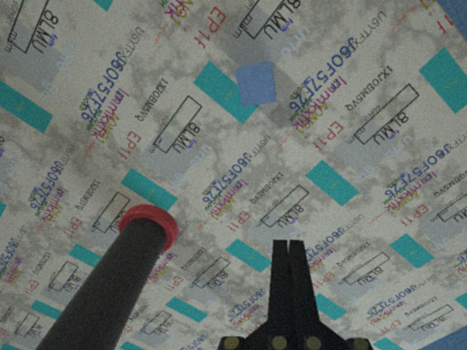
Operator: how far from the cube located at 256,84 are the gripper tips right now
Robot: 24.2 cm
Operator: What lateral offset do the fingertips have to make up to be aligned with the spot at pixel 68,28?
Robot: 24.8 cm to the left
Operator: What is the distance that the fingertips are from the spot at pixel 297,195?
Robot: 31.2 cm
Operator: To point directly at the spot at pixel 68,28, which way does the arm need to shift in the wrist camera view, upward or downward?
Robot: up
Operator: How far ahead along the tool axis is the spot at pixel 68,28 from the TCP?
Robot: 28.3 cm
